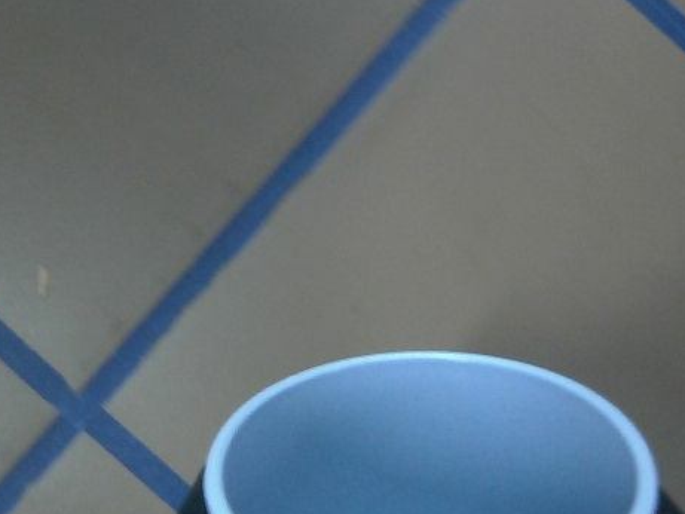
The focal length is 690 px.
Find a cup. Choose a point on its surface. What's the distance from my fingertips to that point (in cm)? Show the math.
Where the fingertips would meet: pixel (415, 485), depth: about 16.0 cm
Cup: pixel (412, 471), depth: about 15.8 cm
Ahead = object depth - fingertip depth = 15.8 - 16.0 = -0.2 cm
Right of the fingertips: about -0.1 cm
Down from the fingertips: about -0.4 cm
Straight-line distance = sqrt(ahead^2 + right^2 + down^2) = sqrt((-0.2)^2 + (-0.1)^2 + (-0.4)^2) = 0.5 cm
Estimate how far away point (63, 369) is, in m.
0.24
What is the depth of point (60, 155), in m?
0.24
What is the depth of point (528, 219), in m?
0.24
